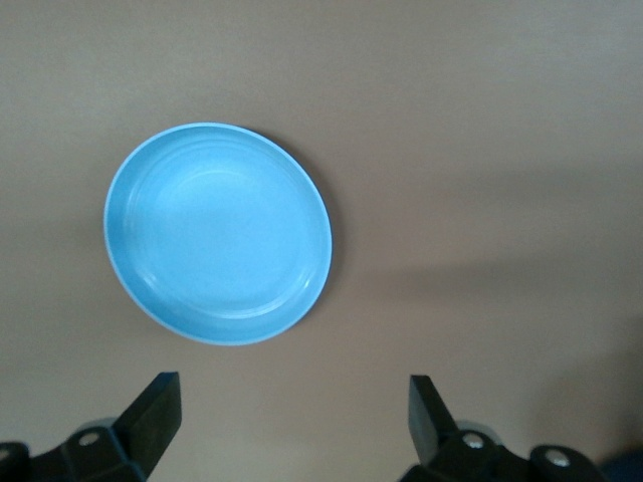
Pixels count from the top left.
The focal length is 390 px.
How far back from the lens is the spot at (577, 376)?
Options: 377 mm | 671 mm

377 mm

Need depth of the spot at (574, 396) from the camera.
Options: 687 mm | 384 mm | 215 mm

384 mm

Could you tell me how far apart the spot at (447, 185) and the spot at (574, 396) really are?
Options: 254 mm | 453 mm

254 mm

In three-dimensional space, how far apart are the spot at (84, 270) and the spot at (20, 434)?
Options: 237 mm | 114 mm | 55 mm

237 mm

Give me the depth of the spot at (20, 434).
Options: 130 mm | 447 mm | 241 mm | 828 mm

447 mm

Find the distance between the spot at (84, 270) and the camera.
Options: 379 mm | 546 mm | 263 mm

379 mm

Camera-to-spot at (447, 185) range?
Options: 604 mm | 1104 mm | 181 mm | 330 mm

330 mm

